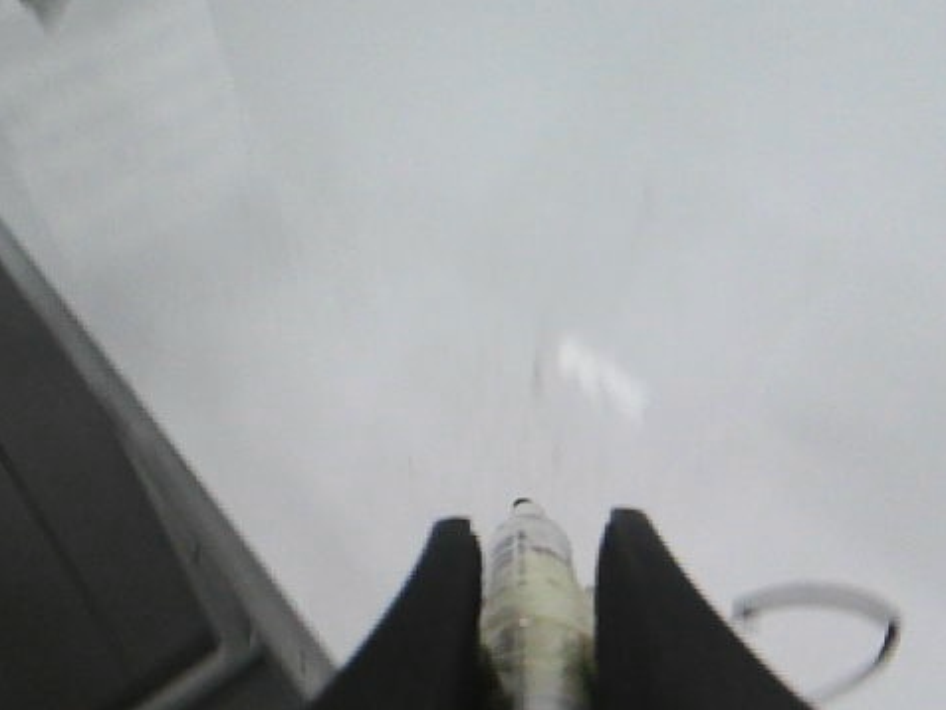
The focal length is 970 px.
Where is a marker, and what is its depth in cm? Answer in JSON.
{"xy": [530, 643], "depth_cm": 9.4}
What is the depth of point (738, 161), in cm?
32.9
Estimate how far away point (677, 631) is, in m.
0.085
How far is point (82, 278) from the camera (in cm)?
60.7
